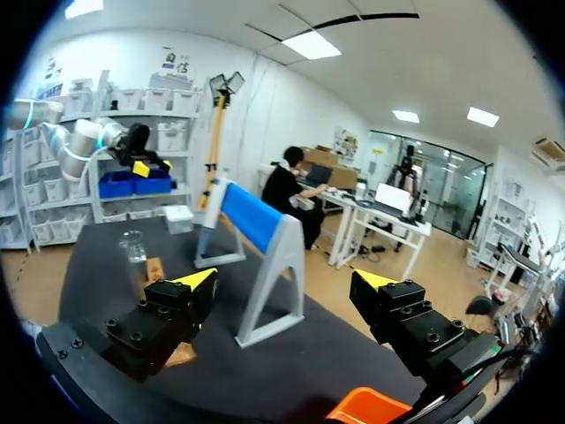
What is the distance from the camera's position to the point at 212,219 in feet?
1.340

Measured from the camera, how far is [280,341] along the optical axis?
31.6cm

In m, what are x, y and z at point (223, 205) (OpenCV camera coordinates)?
(-0.143, -0.003, 0.409)

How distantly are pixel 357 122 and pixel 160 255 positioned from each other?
17.748ft

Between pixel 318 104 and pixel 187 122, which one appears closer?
pixel 187 122

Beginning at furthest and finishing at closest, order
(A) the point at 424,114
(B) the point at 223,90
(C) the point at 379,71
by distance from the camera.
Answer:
1. (A) the point at 424,114
2. (C) the point at 379,71
3. (B) the point at 223,90

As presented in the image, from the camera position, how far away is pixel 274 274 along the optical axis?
0.856ft

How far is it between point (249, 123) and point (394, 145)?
4.524 meters

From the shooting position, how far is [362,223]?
1.665 meters

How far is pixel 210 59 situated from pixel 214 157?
1496mm

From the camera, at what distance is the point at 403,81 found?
205.1 cm

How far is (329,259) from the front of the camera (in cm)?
197.9

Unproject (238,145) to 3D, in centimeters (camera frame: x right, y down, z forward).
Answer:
(-70.6, -91.0, 260.7)

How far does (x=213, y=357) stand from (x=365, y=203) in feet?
5.836

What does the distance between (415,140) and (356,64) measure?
11.736 feet

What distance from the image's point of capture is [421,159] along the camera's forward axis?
4270 mm

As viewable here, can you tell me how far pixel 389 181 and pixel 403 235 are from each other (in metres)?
0.905

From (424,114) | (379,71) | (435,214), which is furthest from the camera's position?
(435,214)

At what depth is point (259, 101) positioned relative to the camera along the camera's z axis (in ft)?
8.455

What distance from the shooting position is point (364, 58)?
6.039ft

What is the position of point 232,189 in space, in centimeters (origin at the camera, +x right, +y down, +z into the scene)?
(-11.6, -3.7, 39.2)

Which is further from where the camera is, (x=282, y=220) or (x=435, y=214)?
(x=435, y=214)

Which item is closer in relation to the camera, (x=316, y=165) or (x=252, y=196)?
(x=252, y=196)
